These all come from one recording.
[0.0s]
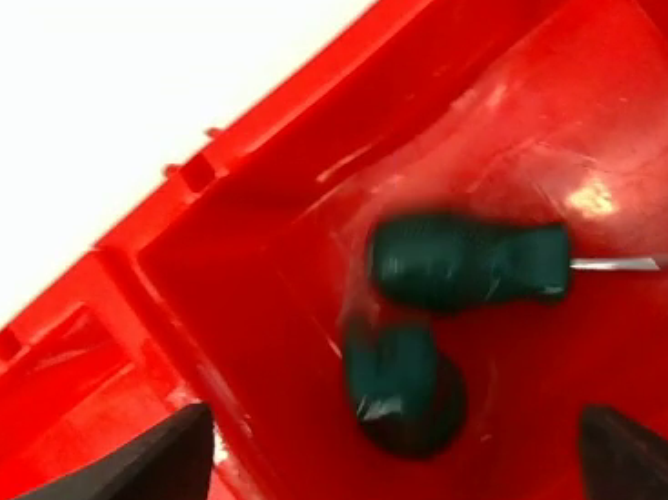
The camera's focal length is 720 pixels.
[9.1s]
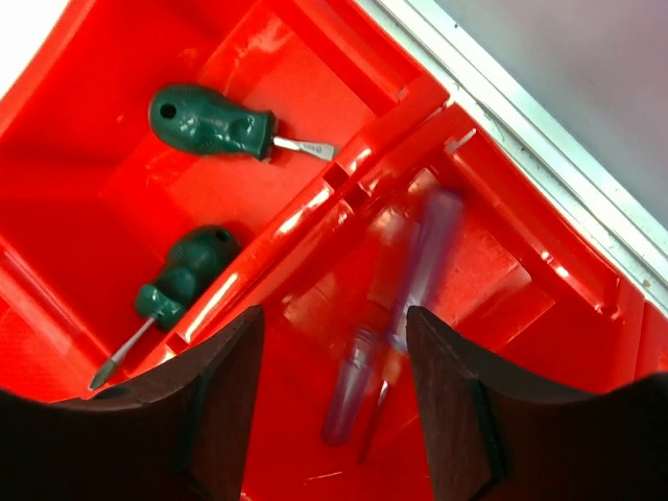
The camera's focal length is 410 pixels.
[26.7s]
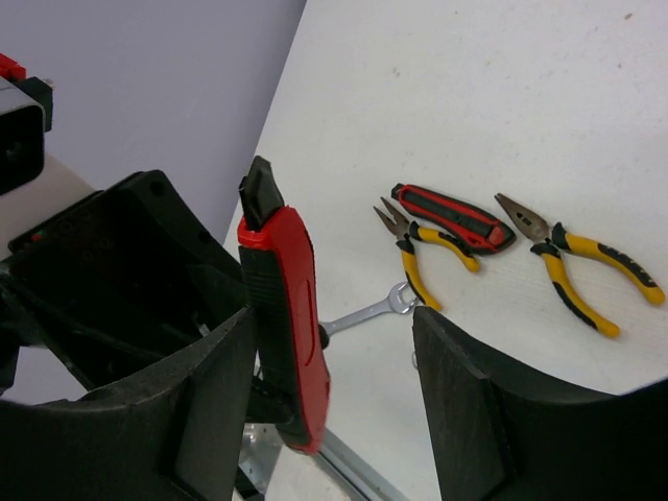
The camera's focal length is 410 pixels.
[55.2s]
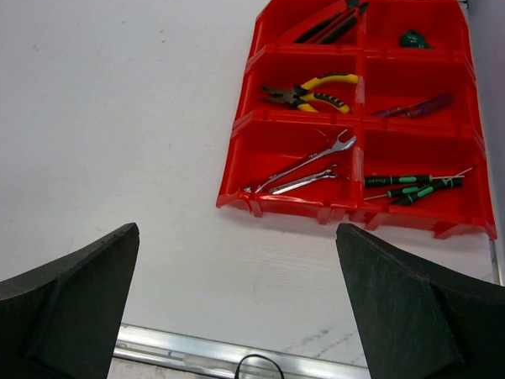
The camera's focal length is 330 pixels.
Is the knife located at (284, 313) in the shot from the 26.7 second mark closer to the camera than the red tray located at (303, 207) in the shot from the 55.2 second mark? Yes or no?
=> Yes
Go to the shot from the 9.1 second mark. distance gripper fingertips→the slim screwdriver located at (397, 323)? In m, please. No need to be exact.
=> 0.06
